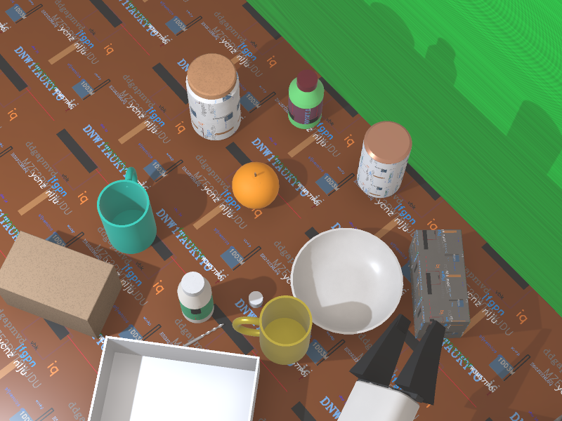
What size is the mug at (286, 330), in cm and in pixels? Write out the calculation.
True size ≈ 8.3 cm
Edges: (262, 309), (307, 349)
Size in pixels = sqrt((307 - 262)^2 + (349 - 309)^2) = 60 px
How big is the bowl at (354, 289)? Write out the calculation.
True size ≈ 15.3 cm
Edges: (315, 236), (380, 324)
Size in pixels = sqrt((380 - 315)^2 + (324 - 236)^2) = 109 px
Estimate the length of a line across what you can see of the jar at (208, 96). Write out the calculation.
True size ≈ 7.1 cm
Edges: (188, 98), (238, 95)
Size in pixels = sqrt((238 - 188)^2 + (98 - 95)^2) = 50 px
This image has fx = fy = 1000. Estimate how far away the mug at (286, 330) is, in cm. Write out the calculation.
Distance from the camera = focal length * true size / size in pixels = 1000 * 8.3 / 60 = 138.3 cm
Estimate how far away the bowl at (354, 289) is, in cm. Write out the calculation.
Distance from the camera = focal length * true size / size in pixels = 1000 * 15.3 / 109 = 140.4 cm
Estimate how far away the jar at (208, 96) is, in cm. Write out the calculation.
Distance from the camera = focal length * true size / size in pixels = 1000 * 7.1 / 50 = 142.0 cm
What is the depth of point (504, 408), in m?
1.34
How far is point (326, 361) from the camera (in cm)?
136.0
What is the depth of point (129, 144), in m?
1.49
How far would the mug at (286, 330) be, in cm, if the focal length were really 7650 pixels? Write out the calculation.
Distance from the camera = focal length * true size / size in pixels = 7650 * 8.3 / 60 = 1058.3 cm
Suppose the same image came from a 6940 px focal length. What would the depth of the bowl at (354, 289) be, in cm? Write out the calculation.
Distance from the camera = focal length * true size / size in pixels = 6940 * 15.3 / 109 = 974.1 cm
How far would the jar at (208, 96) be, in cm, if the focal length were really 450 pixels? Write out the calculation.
Distance from the camera = focal length * true size / size in pixels = 450 * 7.1 / 50 = 63.9 cm
